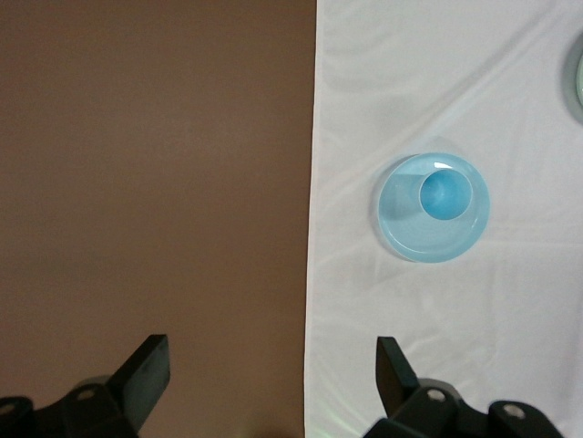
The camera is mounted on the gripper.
**Which of pixel (132, 395) and the blue plate at (410, 235) is at the front, depth-wise?**
pixel (132, 395)

**If I'm looking through this camera, how far away is pixel (237, 46) in cm? Just the number.**
57.4

**How far is pixel (330, 223) from me, looking through this camera in cm? Just the number.**
61.1

**I'd like the distance from the camera to the blue cup at (444, 196). I need it in cm. Just the number.**
58.6

**Depth to pixel (498, 67), please. I need it in cm. Just the number.**
56.0

**Could you work out the distance between the blue plate at (410, 235) and the blue cup at (444, 196) in cm? Just the number.**
8.6

**Let me know the depth of pixel (440, 298). I need it in cm. Just the number.**
62.4

